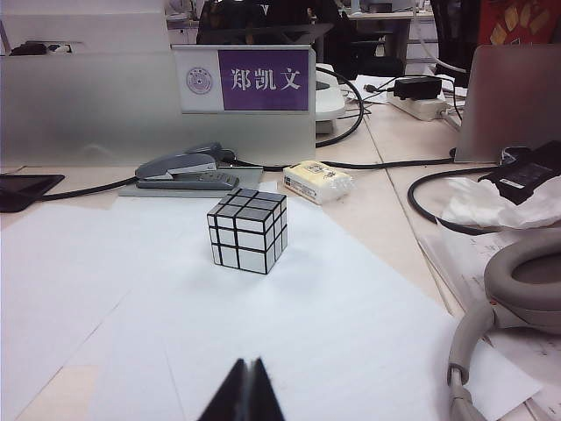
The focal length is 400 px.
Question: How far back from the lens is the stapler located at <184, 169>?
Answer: 0.529 m.

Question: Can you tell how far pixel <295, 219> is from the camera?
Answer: 0.463 m.

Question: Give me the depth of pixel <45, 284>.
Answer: 0.373 m.

